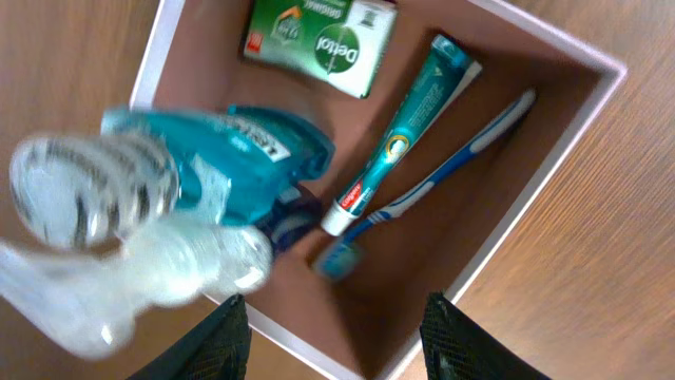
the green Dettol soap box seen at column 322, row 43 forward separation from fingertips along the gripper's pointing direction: 155 millimeters
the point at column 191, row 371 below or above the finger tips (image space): Below
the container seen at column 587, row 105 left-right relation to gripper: Right
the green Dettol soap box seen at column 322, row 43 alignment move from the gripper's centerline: Left by 10 millimeters; up by 61 millimeters
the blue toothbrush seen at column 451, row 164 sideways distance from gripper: Right by 75 millimeters
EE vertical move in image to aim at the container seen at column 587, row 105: Up
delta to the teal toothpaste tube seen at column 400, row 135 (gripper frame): Right by 40 millimeters; up by 7 millimeters; forward by 142 millimeters
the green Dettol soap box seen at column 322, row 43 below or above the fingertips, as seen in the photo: Above
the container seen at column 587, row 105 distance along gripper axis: 62 millimeters
